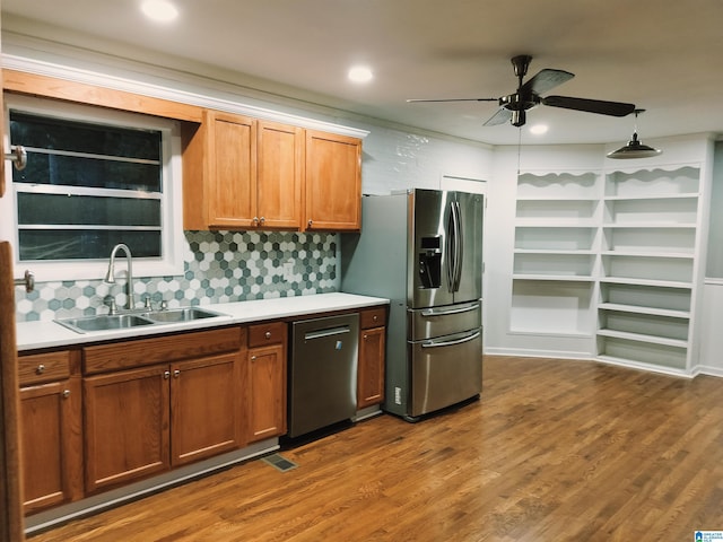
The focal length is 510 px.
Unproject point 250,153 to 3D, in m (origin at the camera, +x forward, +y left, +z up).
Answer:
(3.28, 0.72, 0.77)

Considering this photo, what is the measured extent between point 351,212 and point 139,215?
1.53m

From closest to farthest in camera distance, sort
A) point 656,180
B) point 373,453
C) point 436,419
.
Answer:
point 373,453 < point 436,419 < point 656,180

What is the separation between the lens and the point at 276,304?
3.53 m

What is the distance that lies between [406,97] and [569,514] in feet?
9.77

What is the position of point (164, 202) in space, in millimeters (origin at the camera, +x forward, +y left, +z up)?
(3281, 1278, 443)

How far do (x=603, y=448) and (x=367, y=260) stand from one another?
2126 millimetres

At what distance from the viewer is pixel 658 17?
94.0 inches

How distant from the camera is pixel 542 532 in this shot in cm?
241

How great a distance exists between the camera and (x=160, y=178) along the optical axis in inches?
129

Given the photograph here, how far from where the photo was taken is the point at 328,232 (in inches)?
154

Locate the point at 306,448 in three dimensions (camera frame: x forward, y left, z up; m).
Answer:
(3.31, 0.36, -1.16)

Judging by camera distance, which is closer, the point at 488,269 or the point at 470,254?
the point at 470,254

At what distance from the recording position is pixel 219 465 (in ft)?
9.84

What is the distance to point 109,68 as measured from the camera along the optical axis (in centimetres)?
294

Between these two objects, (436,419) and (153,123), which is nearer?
(153,123)

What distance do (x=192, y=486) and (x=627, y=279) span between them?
482 centimetres

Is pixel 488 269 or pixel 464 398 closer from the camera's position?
pixel 464 398

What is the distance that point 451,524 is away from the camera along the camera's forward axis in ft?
8.11

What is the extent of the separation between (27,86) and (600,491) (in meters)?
3.63

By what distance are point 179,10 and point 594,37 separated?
2117mm

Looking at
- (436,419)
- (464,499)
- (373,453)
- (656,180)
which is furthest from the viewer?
(656,180)

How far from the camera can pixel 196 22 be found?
257 centimetres
